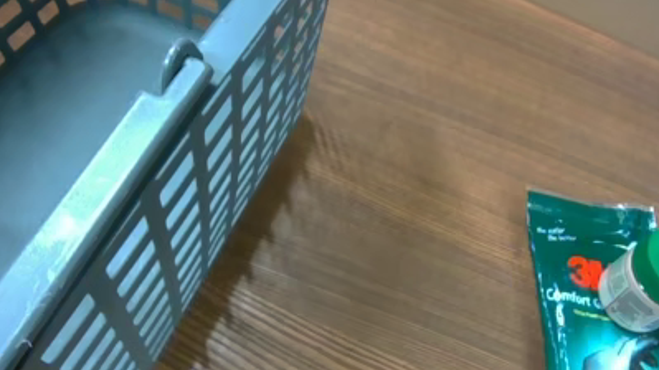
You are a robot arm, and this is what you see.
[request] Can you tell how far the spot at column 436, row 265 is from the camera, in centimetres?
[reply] 46.5 centimetres
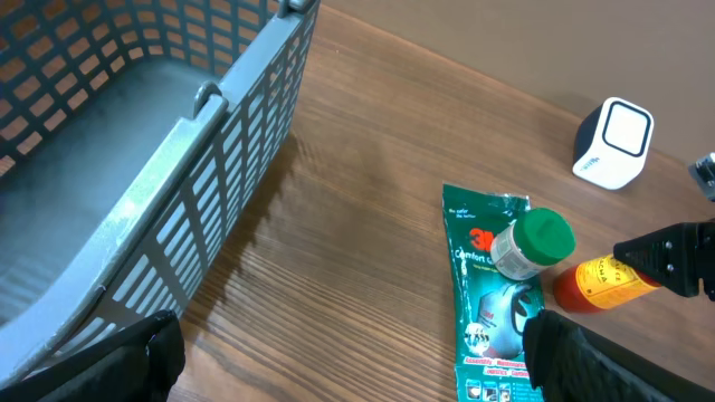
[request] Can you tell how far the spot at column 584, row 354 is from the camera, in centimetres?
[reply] 7.5 centimetres
